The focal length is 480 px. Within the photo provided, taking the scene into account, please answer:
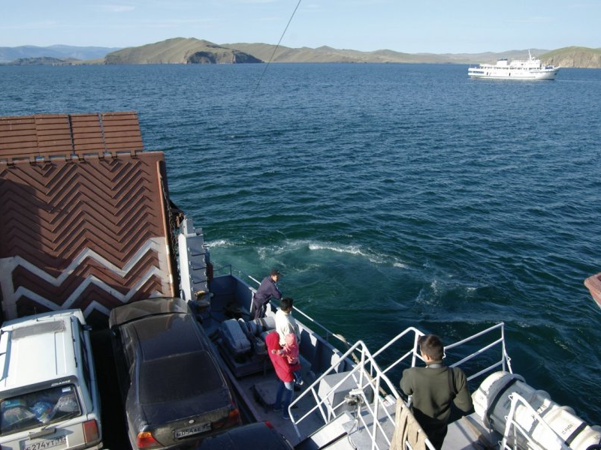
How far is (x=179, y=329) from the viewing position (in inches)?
343

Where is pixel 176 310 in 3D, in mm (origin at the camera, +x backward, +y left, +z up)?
(-9938, 2596, -1795)

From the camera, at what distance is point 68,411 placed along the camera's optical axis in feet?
22.8

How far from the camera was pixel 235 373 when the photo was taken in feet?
31.5

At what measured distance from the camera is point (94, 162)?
35.4 feet

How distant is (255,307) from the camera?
10921 millimetres

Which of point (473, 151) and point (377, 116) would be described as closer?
point (473, 151)

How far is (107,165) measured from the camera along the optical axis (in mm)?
10894

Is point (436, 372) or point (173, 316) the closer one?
point (436, 372)

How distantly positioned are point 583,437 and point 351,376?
3.53 meters

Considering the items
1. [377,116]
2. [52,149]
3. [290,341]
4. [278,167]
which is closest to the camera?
[290,341]

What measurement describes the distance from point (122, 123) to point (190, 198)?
61.6 feet

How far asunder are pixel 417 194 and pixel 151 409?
27334mm

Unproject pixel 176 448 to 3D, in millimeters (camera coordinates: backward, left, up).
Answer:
(-6660, 1740, -3125)

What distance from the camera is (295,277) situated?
20.5 meters

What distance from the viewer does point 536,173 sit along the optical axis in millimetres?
36899

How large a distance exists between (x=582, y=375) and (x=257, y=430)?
1368cm

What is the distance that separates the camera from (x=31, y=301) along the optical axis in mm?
10498

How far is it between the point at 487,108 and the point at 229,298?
69.3 m

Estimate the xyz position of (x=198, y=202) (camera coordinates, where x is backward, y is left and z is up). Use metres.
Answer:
(-29.30, 6.26, 1.41)

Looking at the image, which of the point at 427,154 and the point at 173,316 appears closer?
the point at 173,316

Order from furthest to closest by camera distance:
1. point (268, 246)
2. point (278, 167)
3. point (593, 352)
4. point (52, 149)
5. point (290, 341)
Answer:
point (278, 167) > point (268, 246) > point (593, 352) > point (52, 149) > point (290, 341)

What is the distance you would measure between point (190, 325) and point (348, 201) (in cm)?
2218
